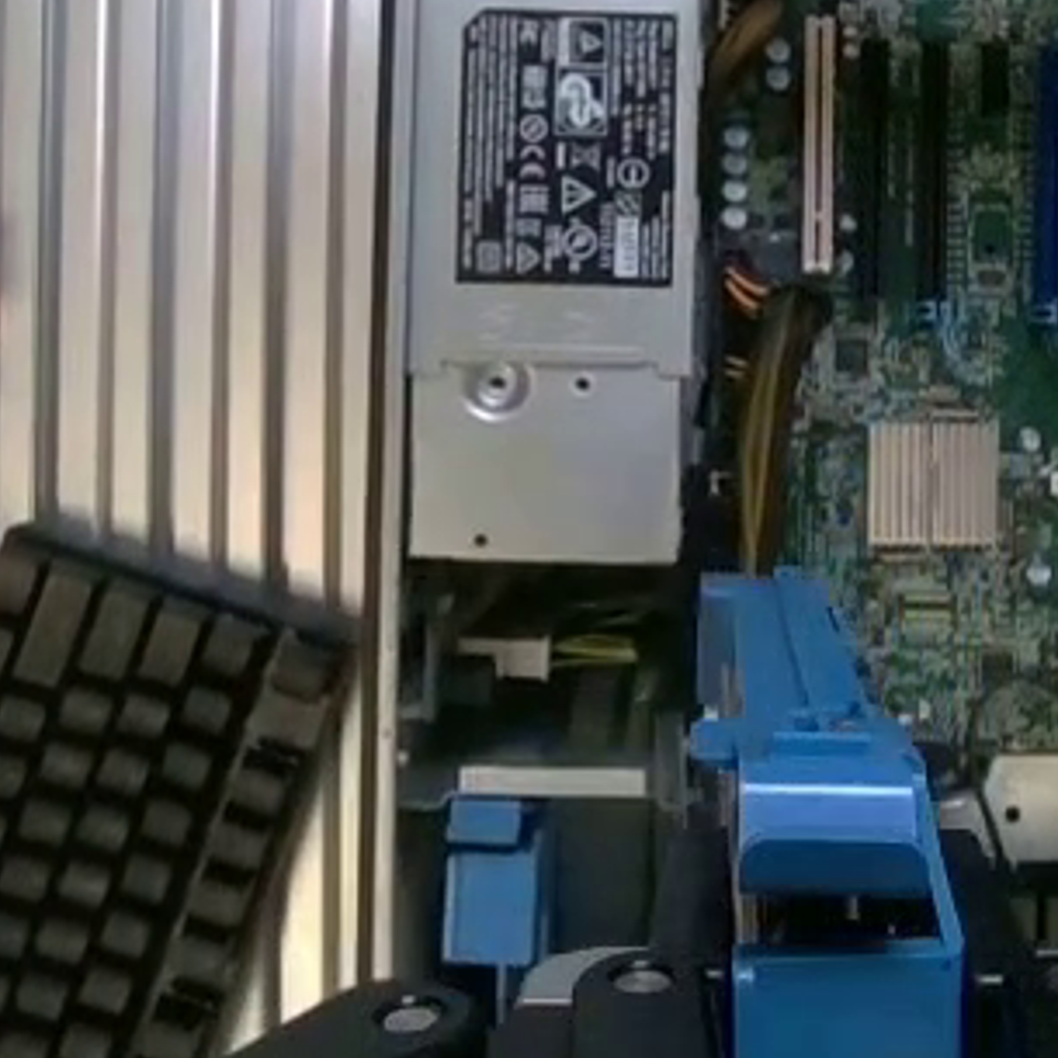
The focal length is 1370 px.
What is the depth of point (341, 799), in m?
0.474
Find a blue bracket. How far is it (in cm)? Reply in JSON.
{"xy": [844, 1021], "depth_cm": 10.2}
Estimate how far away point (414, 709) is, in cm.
33.3
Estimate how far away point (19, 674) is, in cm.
44.2
